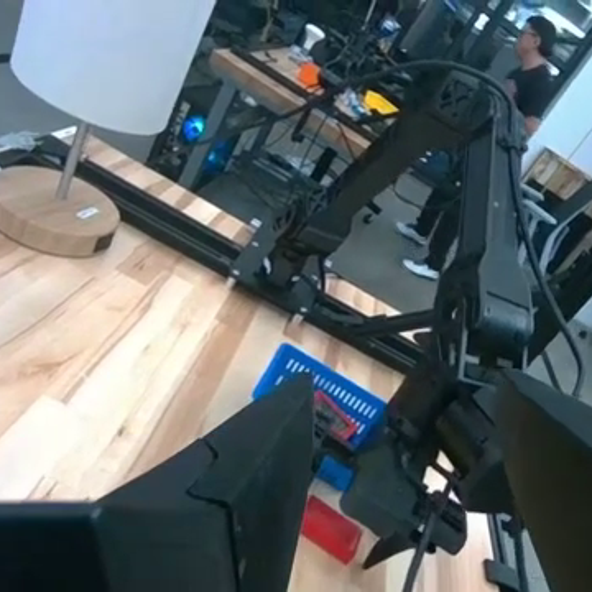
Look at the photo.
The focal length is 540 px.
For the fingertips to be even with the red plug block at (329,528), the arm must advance 12 inches.
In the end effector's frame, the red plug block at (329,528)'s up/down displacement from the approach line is 12 inches down.
